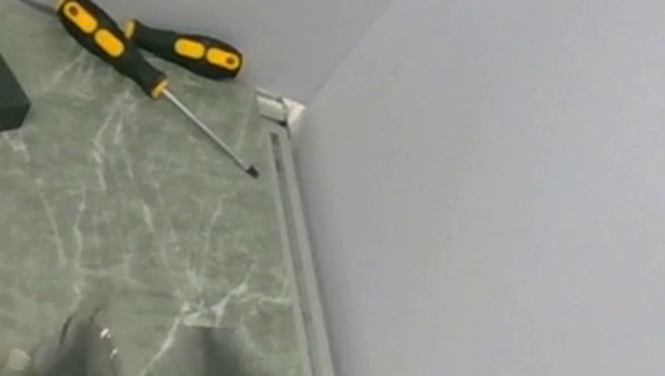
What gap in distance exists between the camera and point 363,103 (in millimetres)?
694

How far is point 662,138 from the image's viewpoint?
1.538 feet

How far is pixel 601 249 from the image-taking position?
478 mm

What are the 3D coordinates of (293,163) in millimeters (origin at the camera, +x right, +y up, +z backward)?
(-37, 21, -747)

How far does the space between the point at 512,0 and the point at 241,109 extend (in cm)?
22.9

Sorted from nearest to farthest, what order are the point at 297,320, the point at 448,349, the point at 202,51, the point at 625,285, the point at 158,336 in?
the point at 625,285, the point at 158,336, the point at 448,349, the point at 297,320, the point at 202,51

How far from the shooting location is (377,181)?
65.1 centimetres

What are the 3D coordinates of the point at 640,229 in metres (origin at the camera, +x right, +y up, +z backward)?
(0.154, -0.022, -0.463)

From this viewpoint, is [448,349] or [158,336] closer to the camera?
[158,336]

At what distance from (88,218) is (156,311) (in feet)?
0.252

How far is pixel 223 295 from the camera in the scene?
1.844ft

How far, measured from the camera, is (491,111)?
1.880ft

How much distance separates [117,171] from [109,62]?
0.107 m

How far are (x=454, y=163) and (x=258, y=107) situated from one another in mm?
219

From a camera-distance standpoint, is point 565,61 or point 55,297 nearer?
point 55,297

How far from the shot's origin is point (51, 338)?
46.3 cm

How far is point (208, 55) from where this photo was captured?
0.677 metres

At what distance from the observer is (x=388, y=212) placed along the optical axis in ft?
2.066

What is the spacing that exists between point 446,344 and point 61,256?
24.9 centimetres

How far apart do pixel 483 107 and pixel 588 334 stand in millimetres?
175

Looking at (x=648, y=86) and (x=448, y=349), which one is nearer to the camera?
(x=648, y=86)

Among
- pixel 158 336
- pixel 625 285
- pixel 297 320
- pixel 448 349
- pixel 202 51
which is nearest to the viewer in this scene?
pixel 625 285

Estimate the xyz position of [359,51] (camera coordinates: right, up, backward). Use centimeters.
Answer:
(1.9, 11.2, -71.7)
